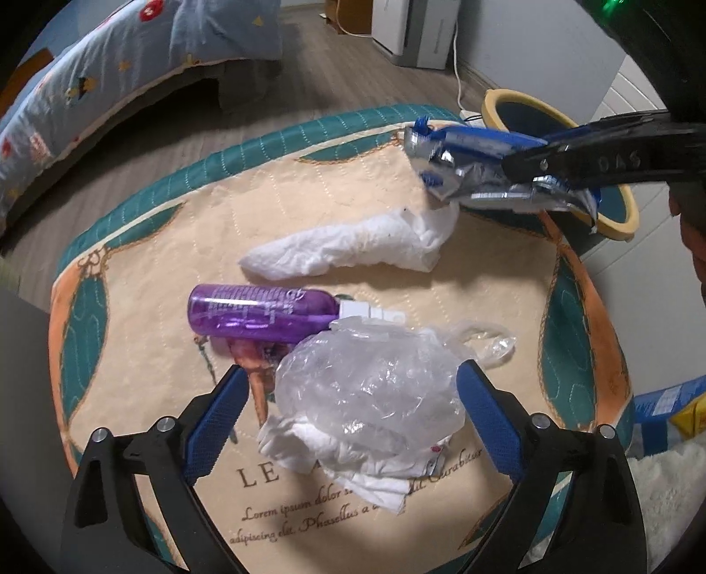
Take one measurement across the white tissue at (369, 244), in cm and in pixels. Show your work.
True size ≈ 13.4 cm
Edges: (243, 256), (450, 237)
Size in pixels = √((450 − 243)² + (256 − 237)²) = 208 px
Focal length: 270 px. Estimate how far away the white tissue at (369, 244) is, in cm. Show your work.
Depth = focal length × true size ÷ size in pixels = 270 × 13.4 ÷ 208 = 17.4 cm
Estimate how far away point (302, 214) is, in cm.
19.4
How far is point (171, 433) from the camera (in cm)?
6.0
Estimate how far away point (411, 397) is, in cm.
10.9
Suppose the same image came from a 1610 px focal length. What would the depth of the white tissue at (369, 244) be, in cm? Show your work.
Depth = focal length × true size ÷ size in pixels = 1610 × 13.4 ÷ 208 = 103.7 cm
